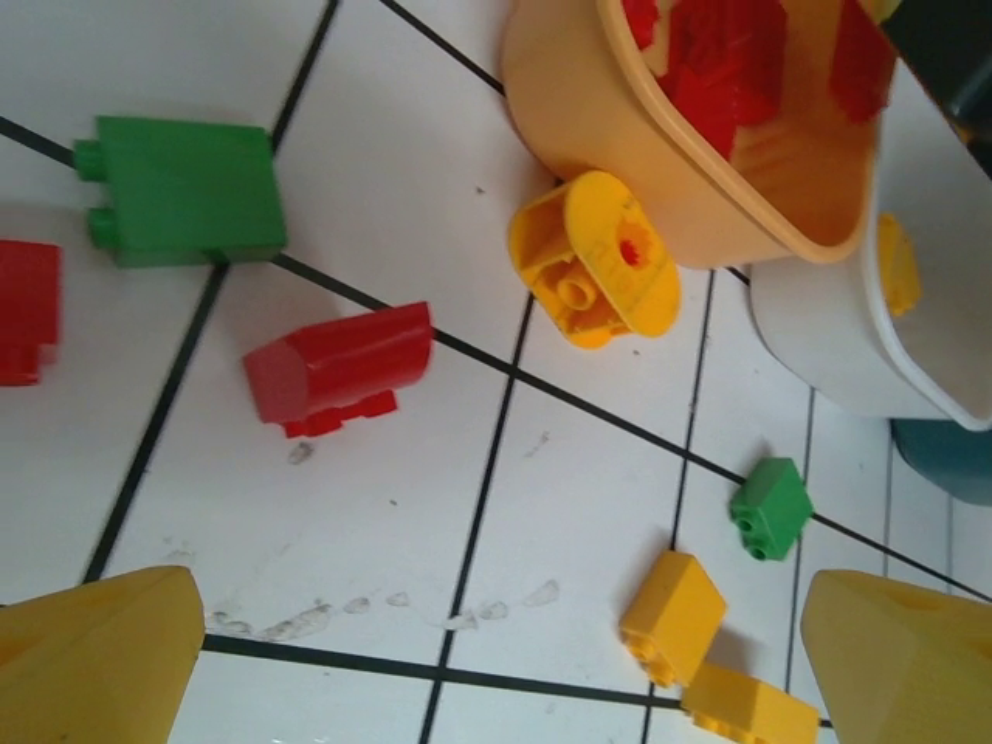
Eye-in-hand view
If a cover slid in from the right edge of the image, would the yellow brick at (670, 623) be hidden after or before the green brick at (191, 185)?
before
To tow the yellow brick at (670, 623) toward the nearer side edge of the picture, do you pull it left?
no
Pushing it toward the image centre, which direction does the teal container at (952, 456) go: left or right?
left
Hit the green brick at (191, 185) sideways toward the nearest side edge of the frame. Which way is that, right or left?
left
